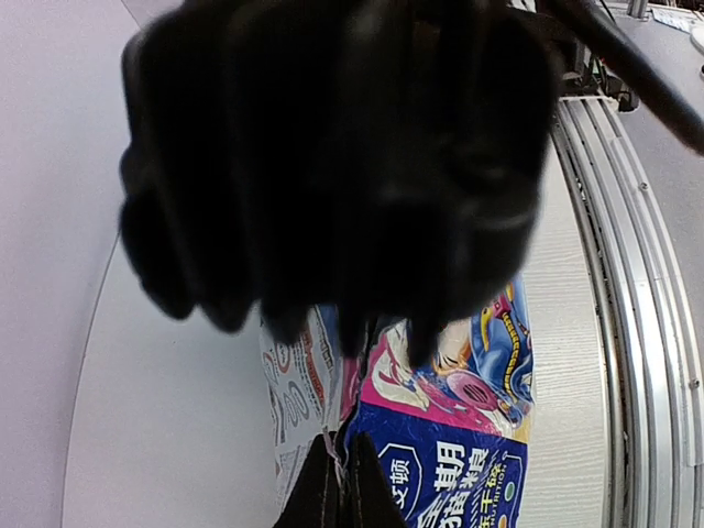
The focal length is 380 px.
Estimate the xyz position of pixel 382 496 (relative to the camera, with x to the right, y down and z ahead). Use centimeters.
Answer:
(0.8, 4.8, 6.4)

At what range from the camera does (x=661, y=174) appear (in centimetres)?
35.8

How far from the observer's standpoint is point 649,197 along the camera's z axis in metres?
0.35

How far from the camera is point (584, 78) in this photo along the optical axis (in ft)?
1.47

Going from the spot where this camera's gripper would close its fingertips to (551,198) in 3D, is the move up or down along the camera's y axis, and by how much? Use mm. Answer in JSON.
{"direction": "up", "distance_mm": 125}

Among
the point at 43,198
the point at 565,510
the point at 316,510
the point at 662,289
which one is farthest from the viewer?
the point at 43,198

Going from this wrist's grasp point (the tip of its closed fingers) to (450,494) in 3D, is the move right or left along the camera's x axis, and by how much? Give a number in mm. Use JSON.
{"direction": "right", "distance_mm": 43}

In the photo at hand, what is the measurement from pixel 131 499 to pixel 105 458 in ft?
0.25

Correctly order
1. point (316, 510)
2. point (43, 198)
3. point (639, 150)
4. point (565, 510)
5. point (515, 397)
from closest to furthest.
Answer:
point (316, 510) → point (515, 397) → point (565, 510) → point (639, 150) → point (43, 198)

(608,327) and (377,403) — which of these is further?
(608,327)

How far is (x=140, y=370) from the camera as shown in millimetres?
453

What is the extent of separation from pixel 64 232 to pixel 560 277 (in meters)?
0.71

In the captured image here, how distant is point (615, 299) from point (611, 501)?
210 millimetres

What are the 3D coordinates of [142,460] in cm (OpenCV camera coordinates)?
(-26.0, 26.4, 39.1)

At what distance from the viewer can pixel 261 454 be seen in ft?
1.19

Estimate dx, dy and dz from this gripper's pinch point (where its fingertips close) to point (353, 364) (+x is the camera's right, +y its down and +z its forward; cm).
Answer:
(0.4, -2.2, 1.2)

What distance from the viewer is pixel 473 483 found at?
13.9 cm

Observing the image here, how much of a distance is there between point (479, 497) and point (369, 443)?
0.356 ft

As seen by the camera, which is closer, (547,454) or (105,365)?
(547,454)

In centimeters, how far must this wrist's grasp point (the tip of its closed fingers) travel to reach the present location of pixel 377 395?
2.8

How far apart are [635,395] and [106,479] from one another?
2.154ft

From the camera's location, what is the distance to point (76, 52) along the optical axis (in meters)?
0.49

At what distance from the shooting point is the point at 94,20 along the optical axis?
519 mm

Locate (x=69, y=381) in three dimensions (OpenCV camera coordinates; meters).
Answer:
(-0.440, 0.199, 0.472)

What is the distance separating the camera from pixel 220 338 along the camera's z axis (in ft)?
1.44

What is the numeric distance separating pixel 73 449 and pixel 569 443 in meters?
0.66

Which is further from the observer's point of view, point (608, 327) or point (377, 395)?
point (608, 327)
